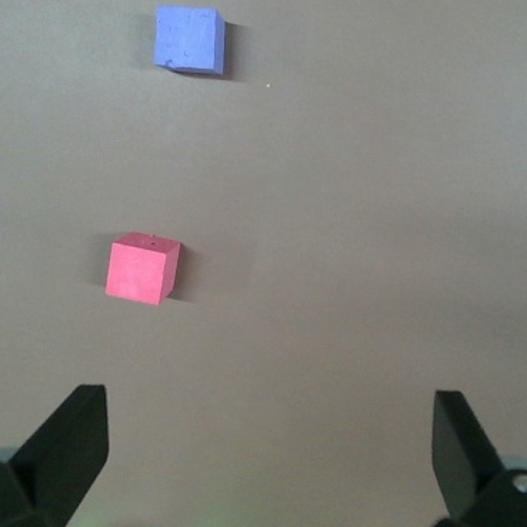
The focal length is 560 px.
Q: Which of the red-pink cube located at (144, 259) or the purple-blue cube located at (189, 33) leaves more empty space between itself and the top of the image?
A: The red-pink cube
Q: Suppose a camera move to centre the red-pink cube located at (144, 259) is too small. Which side of centre will the red-pink cube located at (144, 259) still be on, right or left?
A: Left
